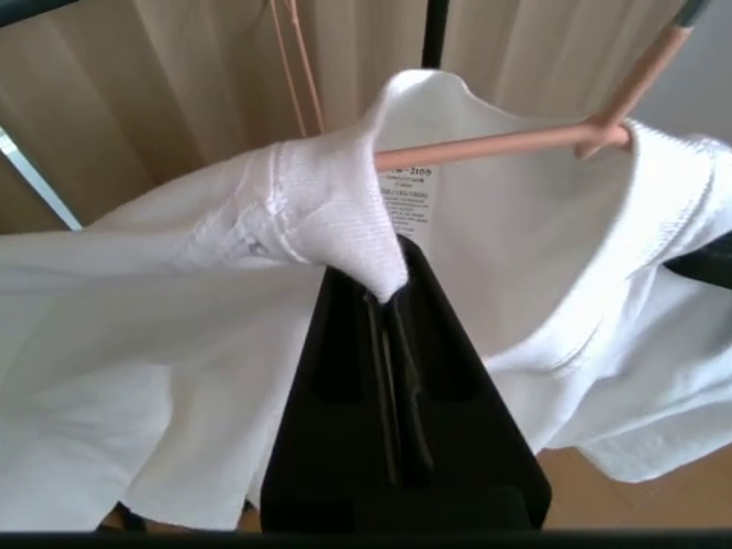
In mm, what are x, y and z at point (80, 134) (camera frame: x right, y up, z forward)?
(-344, 168, 575)

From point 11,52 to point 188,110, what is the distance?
217 millimetres

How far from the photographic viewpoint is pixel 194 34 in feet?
1.890

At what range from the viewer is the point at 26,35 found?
0.464m

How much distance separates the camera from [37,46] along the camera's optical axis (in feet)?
1.565

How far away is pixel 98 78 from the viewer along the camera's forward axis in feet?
1.787

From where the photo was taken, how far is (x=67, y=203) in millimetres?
627

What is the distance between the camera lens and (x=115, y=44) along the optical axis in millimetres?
528

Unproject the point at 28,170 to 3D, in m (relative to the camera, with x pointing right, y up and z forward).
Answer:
(-0.399, 0.123, 0.559)

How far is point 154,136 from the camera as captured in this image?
65.0cm

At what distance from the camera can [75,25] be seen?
48.7 centimetres

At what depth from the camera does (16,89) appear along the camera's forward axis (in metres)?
0.491

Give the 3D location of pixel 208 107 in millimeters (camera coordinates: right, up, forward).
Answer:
(-217, 229, 667)
